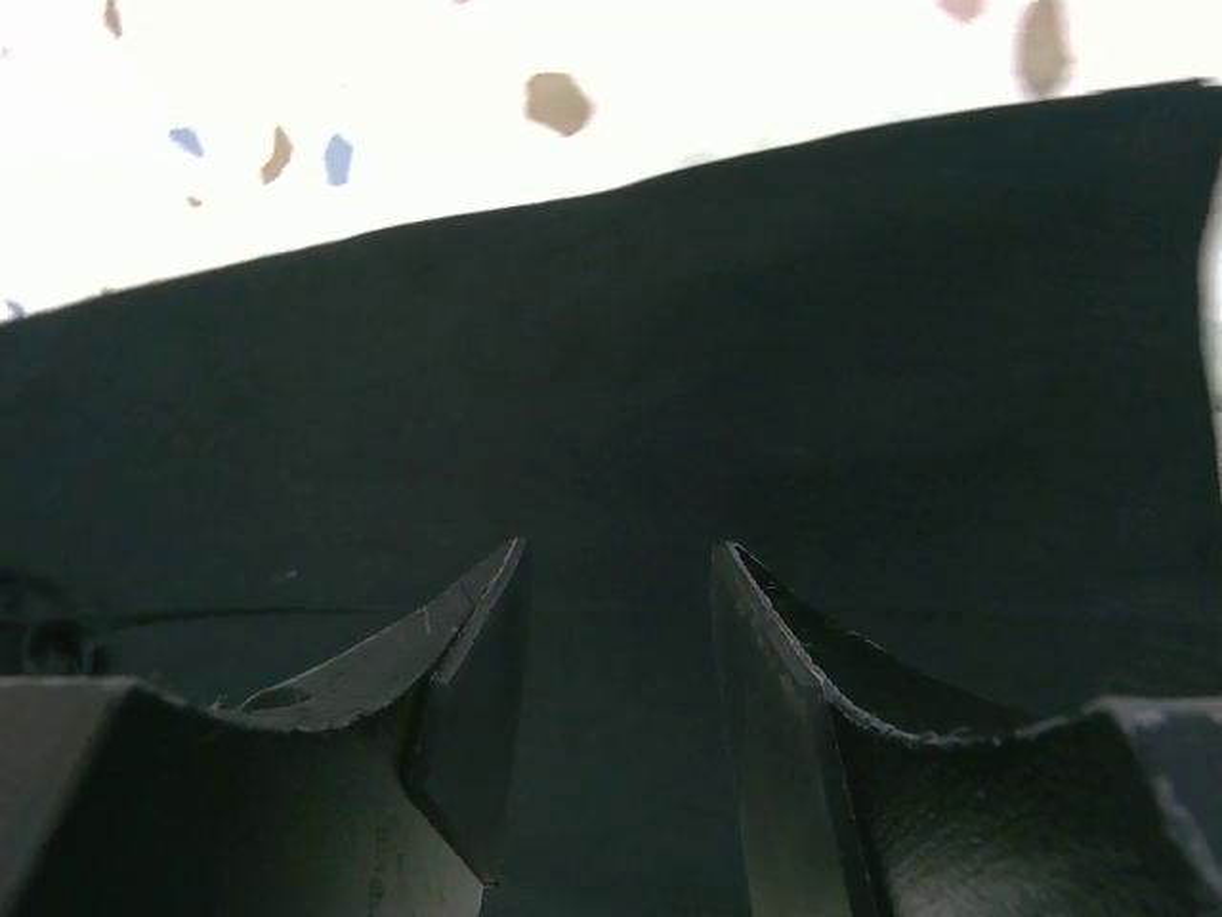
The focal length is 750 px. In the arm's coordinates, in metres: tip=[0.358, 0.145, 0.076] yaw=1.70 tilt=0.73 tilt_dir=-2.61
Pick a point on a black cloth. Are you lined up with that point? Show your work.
Black cloth: pixel (892, 358)
Spot straight below the gripper: (695, 492)
Offset right in the picture ≈ 0.048 m
Offset up in the picture ≈ 0.037 m
Picture right, in the arm's axes = (cos(yaw), sin(yaw)) = (cos(1.70), sin(1.70)) = (-0.129, 0.992)
Picture up, in the arm's axes = (-sin(yaw), cos(yaw)) = (-0.992, -0.129)
Move = offset right × picture right + offset up × picture up = 0.048 × (-0.129, 0.992) + 0.037 × (-0.992, -0.129) = (-0.043, 0.043) m
New position = tip + move = (0.358, 0.145) + (-0.043, 0.043) = (0.315, 0.188) m
Distance to move = √((-0.043)² + 0.043²) = 0.061 m
Lined up (within 0.02 m)? 0.061 ≥ 0.02, so no
